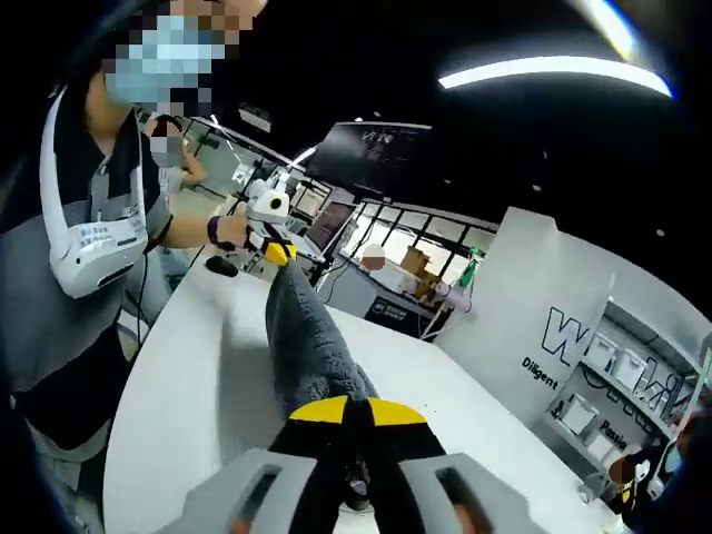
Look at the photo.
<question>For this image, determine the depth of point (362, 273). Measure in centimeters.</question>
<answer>About 260.9 centimeters</answer>
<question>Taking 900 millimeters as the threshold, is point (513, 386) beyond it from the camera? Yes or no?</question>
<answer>Yes</answer>
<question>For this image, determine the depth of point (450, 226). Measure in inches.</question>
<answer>About 164.3 inches</answer>
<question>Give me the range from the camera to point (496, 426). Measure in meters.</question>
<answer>About 0.576 meters</answer>
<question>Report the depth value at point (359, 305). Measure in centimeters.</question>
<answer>About 252.4 centimeters</answer>
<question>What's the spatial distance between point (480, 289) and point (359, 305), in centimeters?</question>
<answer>About 151.2 centimeters</answer>
